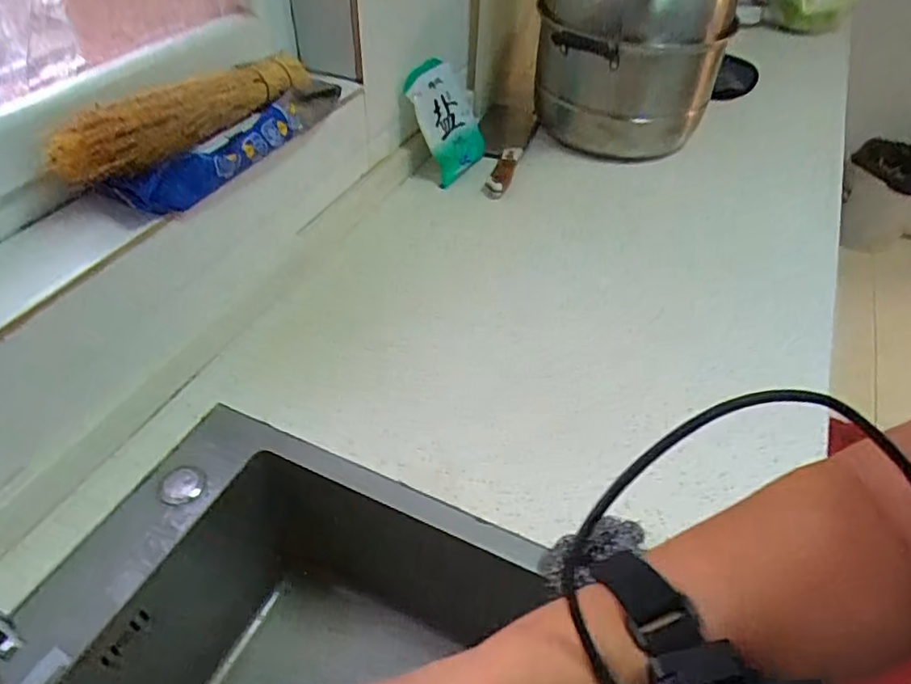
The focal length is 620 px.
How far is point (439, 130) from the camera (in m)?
0.87
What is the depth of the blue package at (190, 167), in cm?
57.9
